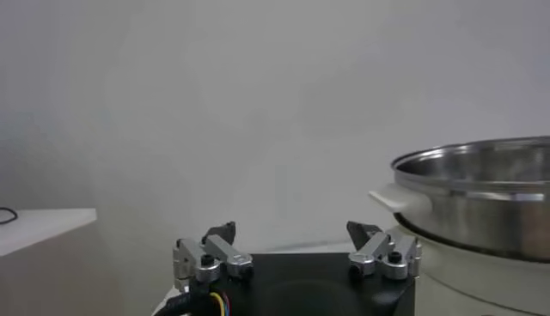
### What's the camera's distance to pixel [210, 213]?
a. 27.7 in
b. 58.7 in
a

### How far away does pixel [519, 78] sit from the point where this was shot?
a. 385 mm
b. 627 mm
b

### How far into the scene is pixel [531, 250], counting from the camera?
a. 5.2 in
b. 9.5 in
b

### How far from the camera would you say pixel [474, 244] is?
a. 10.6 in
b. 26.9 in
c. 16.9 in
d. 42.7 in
a

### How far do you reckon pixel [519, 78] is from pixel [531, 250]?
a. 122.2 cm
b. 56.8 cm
b

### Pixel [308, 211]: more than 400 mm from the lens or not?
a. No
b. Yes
b

